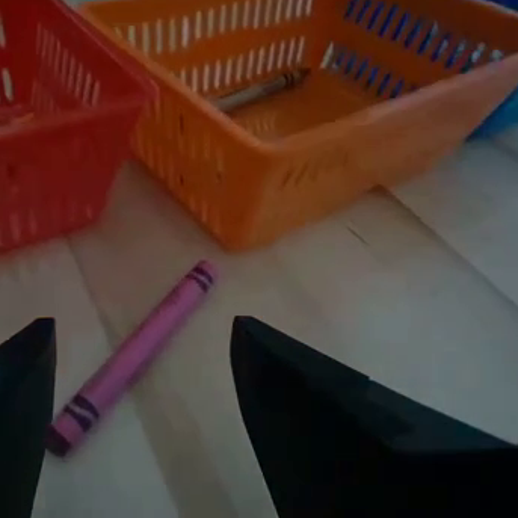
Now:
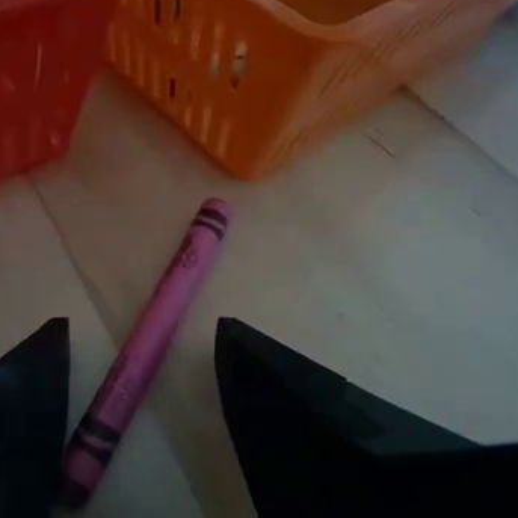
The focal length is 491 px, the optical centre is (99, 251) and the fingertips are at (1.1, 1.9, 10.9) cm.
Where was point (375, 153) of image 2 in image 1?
[349, 238]
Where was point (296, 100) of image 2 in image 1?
[265, 193]
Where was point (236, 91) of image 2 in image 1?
[220, 185]
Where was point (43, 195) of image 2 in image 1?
[76, 251]
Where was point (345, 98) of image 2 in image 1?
[310, 195]
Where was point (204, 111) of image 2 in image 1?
[202, 198]
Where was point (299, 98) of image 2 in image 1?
[267, 192]
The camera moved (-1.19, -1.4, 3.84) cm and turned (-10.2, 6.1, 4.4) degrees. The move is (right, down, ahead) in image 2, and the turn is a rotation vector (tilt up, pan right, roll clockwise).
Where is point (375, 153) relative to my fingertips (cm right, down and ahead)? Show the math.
Match in image 1: (349, 238)
Lens distortion: small
With the camera's turn undone = (349, 238) rotated by (10.2, -6.1, -4.4) degrees = (286, 135)
Shift in x = 286 − 375 = -89 px
Pixels from centre = 286 − 99 = 187 px
Depth = (focal length × move right − pixels from centre × move ahead) / shift = (491 × (-1.19) − 187 × 3.84) / (-89) = (-584.29 − 718.08) / (-89) = -1302.37 / (-89) = 14.6 cm
Right of the camera = (x − centre x) × depth / focal length = (375 − 99) × 14.6 / 491 = 8.2 cm
Down from the camera = (y − centre y) × depth / focal length = (153 − 251) × 14.6 / 491 = -2.9 cm
From the fingertips = (right, down, depth) − fingertips = (8.2, -2.9, 14.6) − (1.1, 1.9, 10.9) = (7.1, -4.8, 3.7) cm
Would closing now pinch that exact spot? no
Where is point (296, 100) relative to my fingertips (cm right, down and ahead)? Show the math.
Match in image 1: (265, 193)
Lens distortion: small
With the camera's turn undone = (265, 193) rotated by (10.2, -6.1, -4.4) degrees = (206, 94)
Shift in x = 206 − 296 = -90 px
Pixels from centre = 206 − 99 = 107 px
Depth = (focal length × move right − pixels from centre × move ahead) / shift = (491 × (-1.19) − 107 × 3.84) / (-90) = (-584.29 − 410.88) / (-90) = -995.17 / (-90) = 11.1 cm
Right of the camera = (x − centre x) × depth / focal length = (296 − 99) × 11.1 / 491 = 4.5 cm
Down from the camera = (y − centre y) × depth / focal length = (100 − 251) × 11.1 / 491 = -3.4 cm
From the fingertips = (right, down, depth) − fingertips = (4.5, -3.4, 11.1) − (1.1, 1.9, 10.9) = (3.4, -5.3, 0.2) cm
Would closing now pinch that exact spot? no
